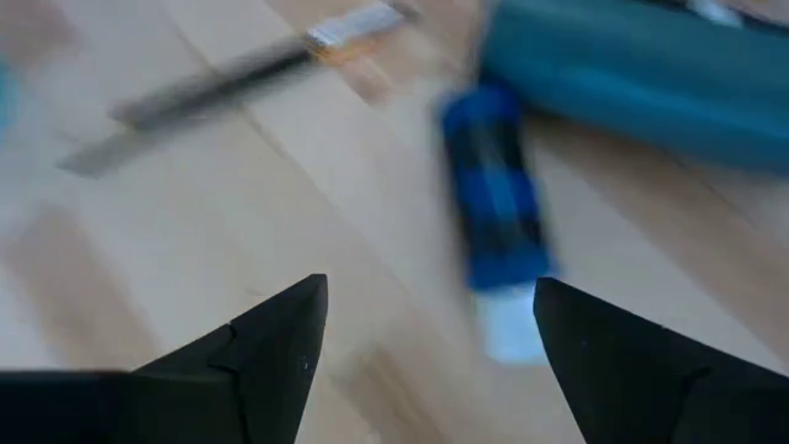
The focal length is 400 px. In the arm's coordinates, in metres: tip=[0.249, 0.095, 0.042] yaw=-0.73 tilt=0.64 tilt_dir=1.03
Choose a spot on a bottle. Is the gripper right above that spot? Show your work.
Bottle: pixel (494, 202)
Going straight down, the gripper lands at: (440, 306)
Gap right in the image ≈ 0.022 m
Gap up in the image ≈ 0.033 m
Image right, in the arm's axes = (cos(yaw), sin(yaw)) = (cos(-0.73), sin(-0.73)) = (0.745, -0.667)
Image up, in the arm's axes = (-sin(yaw), cos(yaw)) = (0.667, 0.745)
Move = gap right · image right + gap up · image up = 0.022 · (0.745, -0.667) + 0.033 · (0.667, 0.745) = (0.038, 0.010) m
Target = tip + move = (0.249, 0.095) + (0.038, 0.010) = (0.287, 0.105) m
Distance to move = √(0.038² + 0.010²) = 0.039 m
Lined up (within 0.02 m)? 0.039 ≥ 0.02, so no
